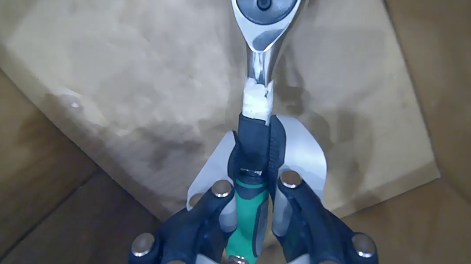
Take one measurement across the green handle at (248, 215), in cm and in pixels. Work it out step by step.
Real size ≈ 4.4 cm
Edge pixels: (243, 257), (253, 175)
Apparent size = √((253 - 243)² + (257 - 175)²) = 83 px
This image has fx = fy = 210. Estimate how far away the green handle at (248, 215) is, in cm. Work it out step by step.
Depth = focal length · real size / apparent size = 210 · 4.4 / 83 = 11.1 cm
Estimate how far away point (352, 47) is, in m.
0.119
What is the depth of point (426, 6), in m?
0.097
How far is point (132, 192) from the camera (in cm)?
17.0
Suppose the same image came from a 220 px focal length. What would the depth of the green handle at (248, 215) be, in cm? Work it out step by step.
Depth = focal length · real size / apparent size = 220 · 4.4 / 83 = 11.7 cm
